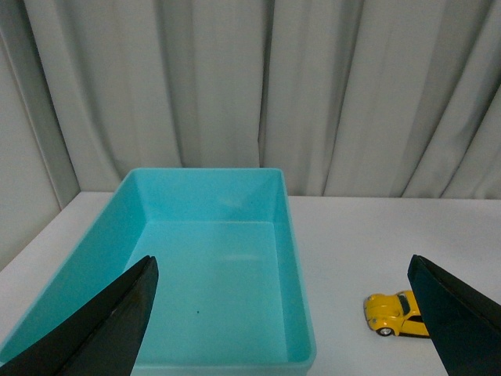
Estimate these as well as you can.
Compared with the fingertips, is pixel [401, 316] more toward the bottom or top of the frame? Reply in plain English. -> Pixel [401, 316] is nearer the bottom of the frame than the fingertips.
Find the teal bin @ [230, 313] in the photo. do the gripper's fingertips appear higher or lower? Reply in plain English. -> The gripper's fingertips are higher in the photo.
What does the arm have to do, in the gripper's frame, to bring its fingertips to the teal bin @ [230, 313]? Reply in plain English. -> Should be 32 mm to the left, 244 mm down and 174 mm forward.
